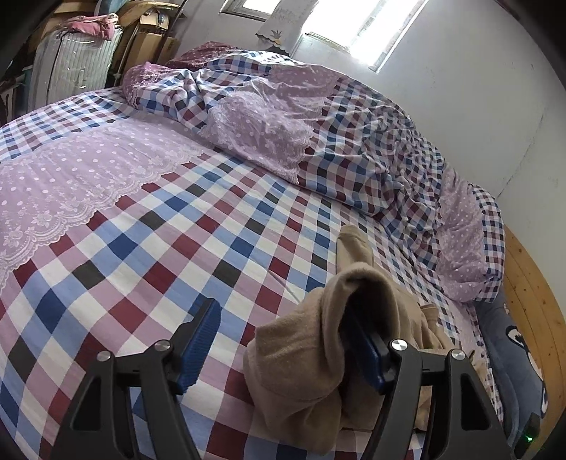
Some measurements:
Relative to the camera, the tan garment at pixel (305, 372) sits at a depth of 0.09 m.
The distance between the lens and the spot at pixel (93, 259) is 0.14 m.
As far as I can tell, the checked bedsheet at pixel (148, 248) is 0.18 m from the camera.
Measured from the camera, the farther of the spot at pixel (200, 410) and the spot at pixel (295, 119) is the spot at pixel (295, 119).
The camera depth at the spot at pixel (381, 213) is 0.54 m.
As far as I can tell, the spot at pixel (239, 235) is 0.26 m from the camera.
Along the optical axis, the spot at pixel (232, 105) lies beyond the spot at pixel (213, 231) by 0.16 m.
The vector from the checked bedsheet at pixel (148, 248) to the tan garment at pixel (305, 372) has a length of 0.17 m.
